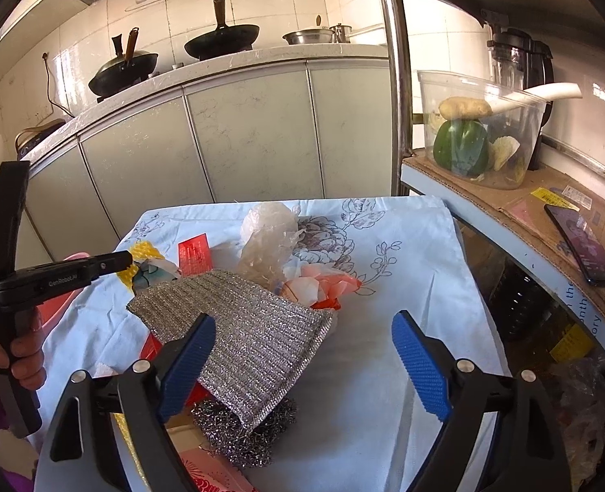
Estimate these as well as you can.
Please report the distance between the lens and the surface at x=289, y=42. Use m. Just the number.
0.717
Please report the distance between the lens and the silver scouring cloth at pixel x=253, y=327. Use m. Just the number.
0.155
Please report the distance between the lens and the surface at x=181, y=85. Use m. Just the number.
0.570
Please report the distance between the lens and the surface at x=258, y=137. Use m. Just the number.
0.750
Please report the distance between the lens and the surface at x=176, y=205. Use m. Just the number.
0.773
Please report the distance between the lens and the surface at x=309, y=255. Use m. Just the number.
0.286
